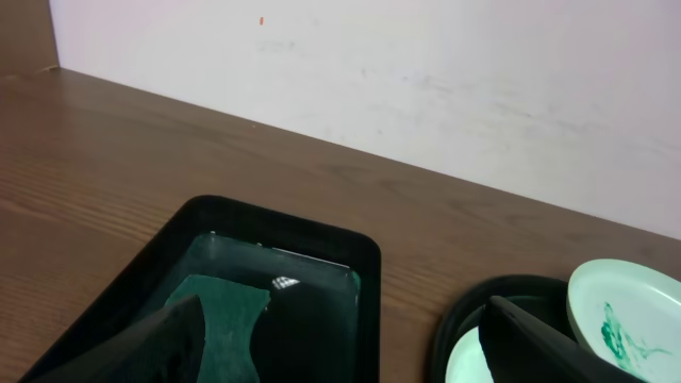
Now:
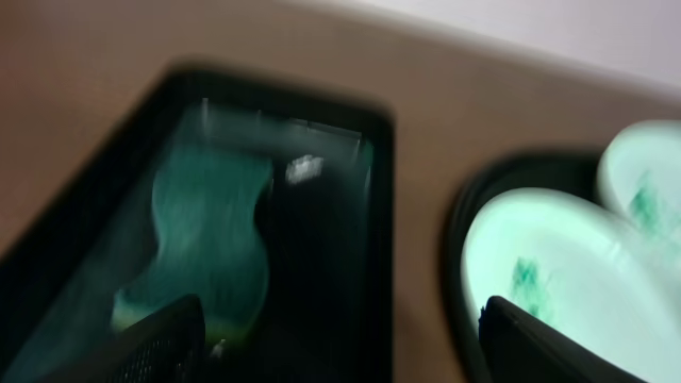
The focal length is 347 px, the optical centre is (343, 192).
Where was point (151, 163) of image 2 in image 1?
[160, 289]
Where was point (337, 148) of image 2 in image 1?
[328, 277]
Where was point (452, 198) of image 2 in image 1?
[433, 327]
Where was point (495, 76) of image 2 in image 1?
[468, 209]
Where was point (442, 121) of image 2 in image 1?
[422, 252]
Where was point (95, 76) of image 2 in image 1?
[118, 205]
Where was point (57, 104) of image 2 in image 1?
[82, 231]
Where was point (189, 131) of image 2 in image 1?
[197, 259]
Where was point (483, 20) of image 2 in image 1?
[454, 164]
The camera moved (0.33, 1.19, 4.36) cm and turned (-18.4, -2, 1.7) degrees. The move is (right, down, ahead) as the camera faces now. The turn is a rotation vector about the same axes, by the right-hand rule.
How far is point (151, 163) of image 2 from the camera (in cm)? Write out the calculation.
Same point in image 1: (160, 289)
Lens distortion: small
Corrected for the turn = (160, 289) rotated by (18.4, 2, -1.7) degrees = (183, 179)
Disparity in x = 183 - 151 = 32 px
Pixels from centre = 183 - 343 = -160 px
Depth = (focal length * move right - pixels from centre * move ahead) / disparity = (347 * 0.33 - (-160) * 4.36) / 32 = (114.51 - (-697.6)) / 32 = 812.11 / 32 = 25.4 cm
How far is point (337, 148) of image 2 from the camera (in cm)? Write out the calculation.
Same point in image 1: (328, 277)
Lens distortion: small
Corrected for the turn = (328, 277) rotated by (18.4, 2, -1.7) degrees = (341, 164)
Disparity in y = 164 - 148 = 16 px
Pixels from centre = 164 - 192 = -28 px
Depth = (focal length * move down - pixels from centre * move ahead) / disparity = (347 * 1.19 - (-28) * 4.36) / 16 = (412.93 - (-122.08)) / 16 = 535.01 / 16 = 33.4 cm
